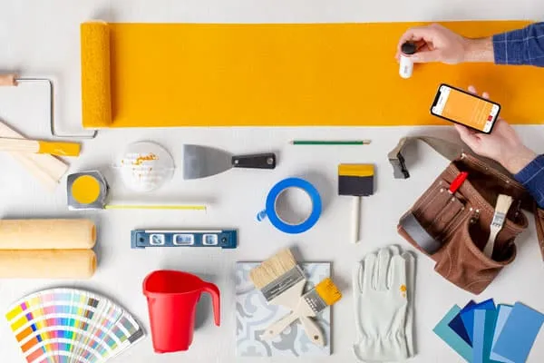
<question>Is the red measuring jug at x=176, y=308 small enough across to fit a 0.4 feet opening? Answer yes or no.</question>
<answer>No</answer>
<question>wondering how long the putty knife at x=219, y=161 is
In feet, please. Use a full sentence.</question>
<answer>The longest side of the putty knife at x=219, y=161 is approximately 0.7 feet.</answer>
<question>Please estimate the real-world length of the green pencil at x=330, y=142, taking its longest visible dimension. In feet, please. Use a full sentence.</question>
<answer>The maximum extent of the green pencil at x=330, y=142 is roughly 0.6 feet.</answer>
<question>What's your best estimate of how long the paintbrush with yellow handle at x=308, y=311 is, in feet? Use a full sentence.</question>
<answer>From one end to the other, the paintbrush with yellow handle at x=308, y=311 is roughly 0.6 feet.</answer>
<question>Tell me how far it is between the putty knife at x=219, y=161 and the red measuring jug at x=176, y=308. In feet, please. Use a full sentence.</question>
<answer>Measured in 3D, the distance from the putty knife at x=219, y=161 to the red measuring jug at x=176, y=308 is 1.1 feet.</answer>
